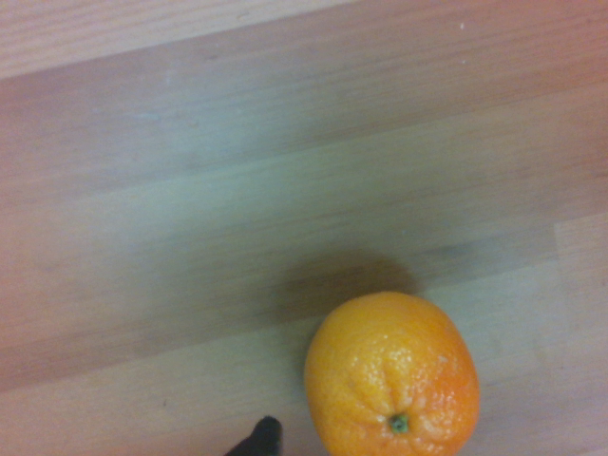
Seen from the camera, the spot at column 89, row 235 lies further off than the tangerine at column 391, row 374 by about 34 millimetres.
